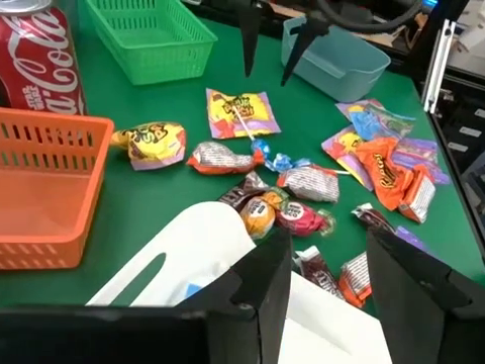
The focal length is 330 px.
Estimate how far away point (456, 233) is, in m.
0.355
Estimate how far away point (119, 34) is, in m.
0.434
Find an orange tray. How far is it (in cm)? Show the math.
Pixel: (34, 152)
Opposite edges: (37, 111), (37, 268)
Apparent size = 268 − 111 = 157 px
Actual size ≈ 11.4 cm
Depth = focal length × actual size / apparent size = 330 × 11.4 / 157 = 24.0 cm
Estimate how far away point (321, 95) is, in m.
0.475
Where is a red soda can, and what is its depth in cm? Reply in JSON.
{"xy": [16, 31], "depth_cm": 20.9}
